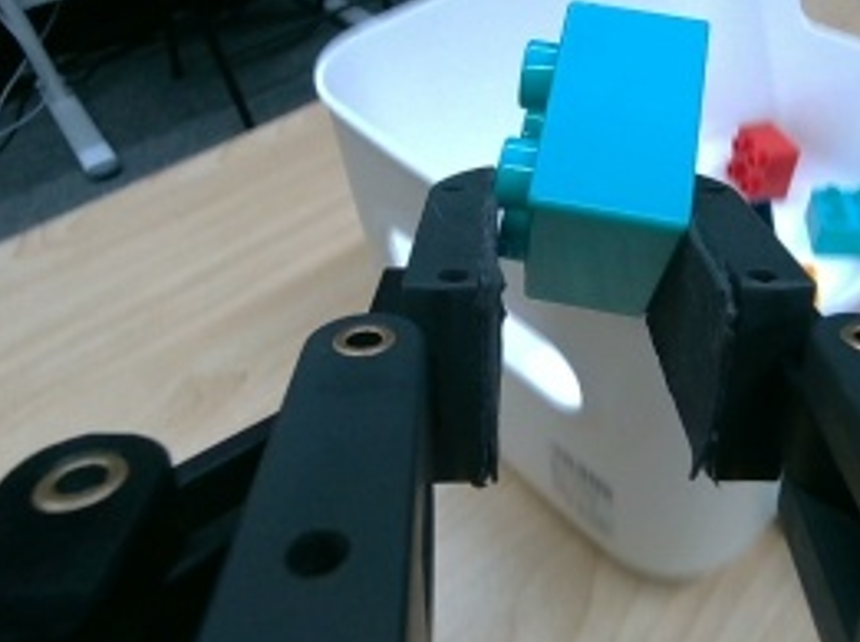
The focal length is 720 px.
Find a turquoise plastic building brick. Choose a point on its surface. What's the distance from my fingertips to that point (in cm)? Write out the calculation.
Where the fingertips would meet: pixel (564, 226), depth ≈ 10.8 cm
Turquoise plastic building brick: pixel (611, 159), depth ≈ 9.6 cm
Ahead = object depth - fingertip depth = 9.6 - 10.8 = -1.2 cm
Right of the fingertips ≈ 0.6 cm
Down from the fingertips ≈ -0.8 cm
Distance = √(ahead² + right² + down²) = √((-1.2)² + 0.6² + (-0.8)²) = 1.6 cm
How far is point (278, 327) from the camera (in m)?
0.344
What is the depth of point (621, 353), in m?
0.161
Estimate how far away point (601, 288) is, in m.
0.107
